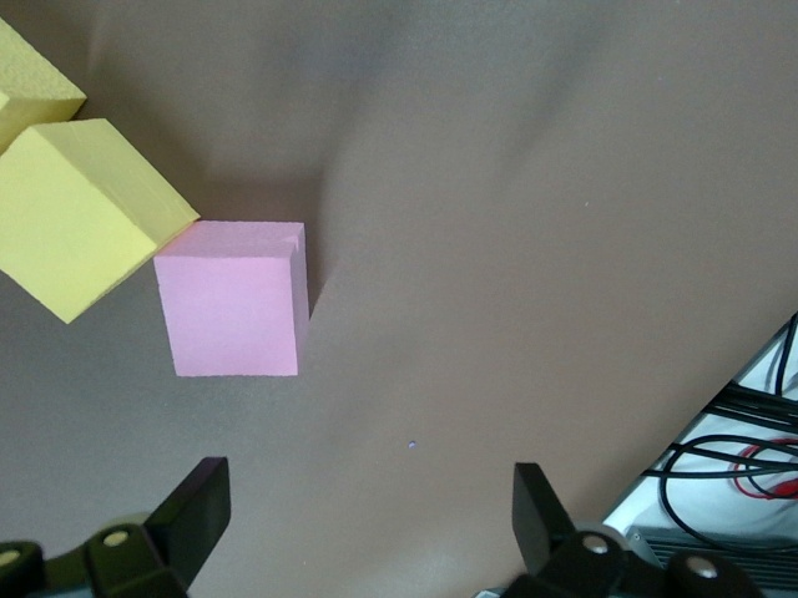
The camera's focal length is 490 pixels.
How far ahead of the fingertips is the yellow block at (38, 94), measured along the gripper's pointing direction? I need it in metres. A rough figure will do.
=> ~0.05 metres
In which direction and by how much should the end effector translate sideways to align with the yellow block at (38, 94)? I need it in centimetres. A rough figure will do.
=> 14 centimetres to the left
